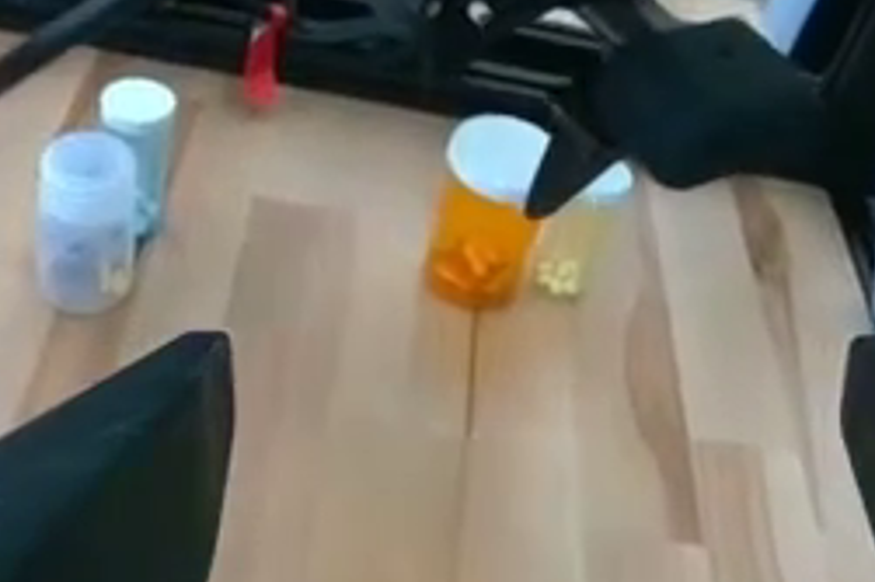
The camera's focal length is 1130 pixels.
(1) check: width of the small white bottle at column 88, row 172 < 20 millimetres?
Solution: No
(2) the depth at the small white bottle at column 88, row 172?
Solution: Measured from the camera, the small white bottle at column 88, row 172 is 37.7 centimetres away.
